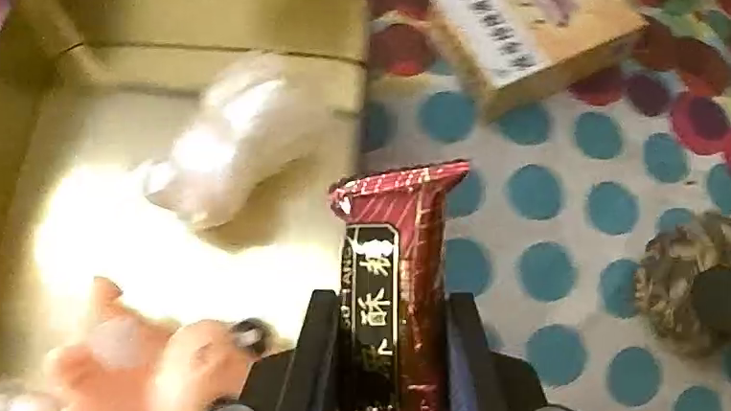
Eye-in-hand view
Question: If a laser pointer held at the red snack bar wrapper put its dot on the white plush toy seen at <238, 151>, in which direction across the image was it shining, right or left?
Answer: left

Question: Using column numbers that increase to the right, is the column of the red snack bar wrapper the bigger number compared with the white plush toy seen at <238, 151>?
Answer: yes

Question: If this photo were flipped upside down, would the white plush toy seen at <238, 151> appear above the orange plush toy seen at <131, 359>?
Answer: no

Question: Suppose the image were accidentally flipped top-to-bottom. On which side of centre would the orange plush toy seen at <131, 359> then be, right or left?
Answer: left

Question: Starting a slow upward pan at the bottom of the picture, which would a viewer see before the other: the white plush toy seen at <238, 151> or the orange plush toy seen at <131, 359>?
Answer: the orange plush toy

